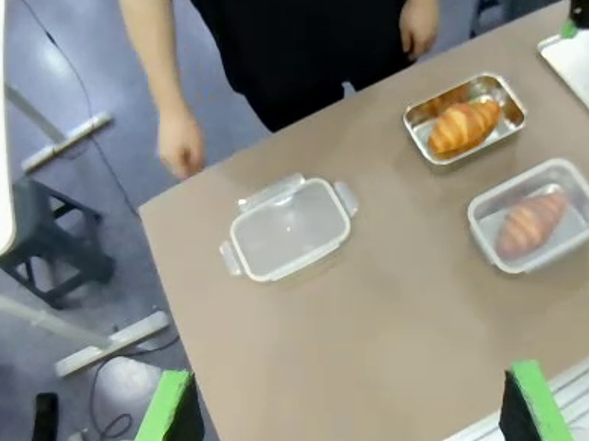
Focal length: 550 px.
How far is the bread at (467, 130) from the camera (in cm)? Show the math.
True size ≈ 8.1 cm
Opposite edges: (446, 109), (480, 143)
Apparent size = √((480 - 446)² + (143 - 109)²) = 48 px
Depth = focal length · true size / apparent size = 550 · 8.1 / 48 = 92.8 cm
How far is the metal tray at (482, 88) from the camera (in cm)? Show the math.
True size ≈ 18.9 cm
Opposite edges: (416, 144), (514, 94)
Apparent size = √((514 - 416)² + (144 - 94)²) = 110 px
Depth = focal length · true size / apparent size = 550 · 18.9 / 110 = 94.5 cm
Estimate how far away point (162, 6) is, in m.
0.778
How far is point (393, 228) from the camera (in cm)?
86.9
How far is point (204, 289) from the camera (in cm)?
87.8
